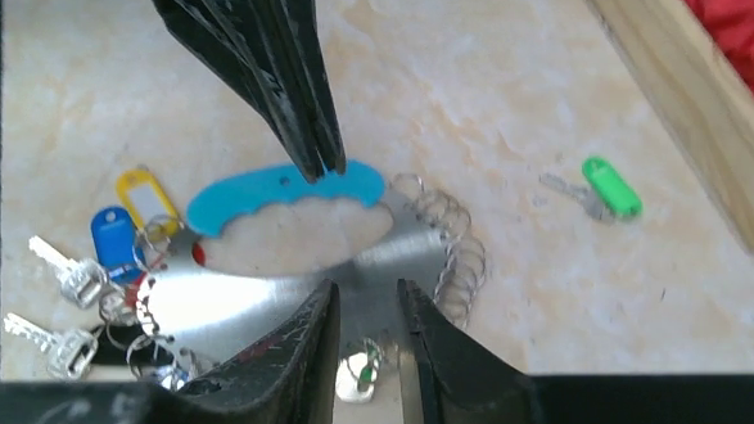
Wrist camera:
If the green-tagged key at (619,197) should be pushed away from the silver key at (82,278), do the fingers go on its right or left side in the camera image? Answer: left
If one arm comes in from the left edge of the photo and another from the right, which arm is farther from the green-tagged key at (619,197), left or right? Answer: left
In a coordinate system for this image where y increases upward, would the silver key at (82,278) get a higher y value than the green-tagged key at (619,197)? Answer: no
